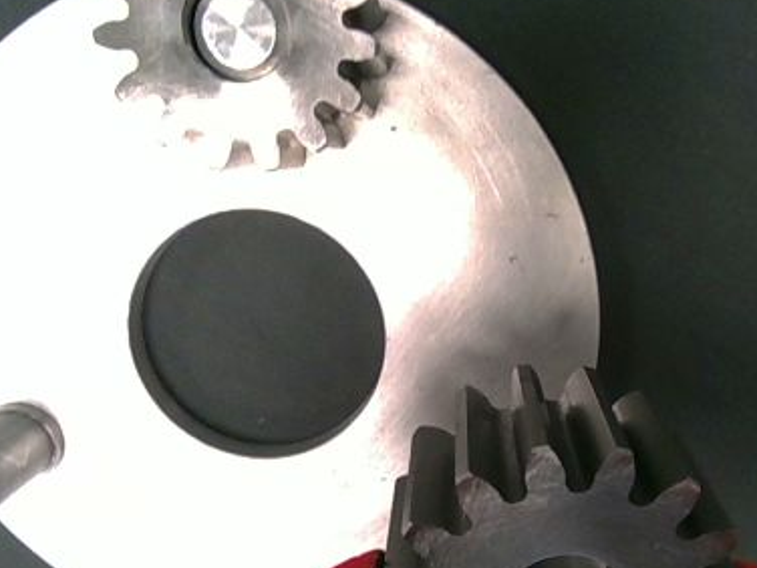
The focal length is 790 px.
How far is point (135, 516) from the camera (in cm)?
16.0
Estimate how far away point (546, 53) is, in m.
0.145
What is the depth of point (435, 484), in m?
0.093
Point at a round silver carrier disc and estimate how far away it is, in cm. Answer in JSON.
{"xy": [49, 192], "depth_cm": 14.1}
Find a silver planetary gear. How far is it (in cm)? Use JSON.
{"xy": [558, 550], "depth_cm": 8.7}
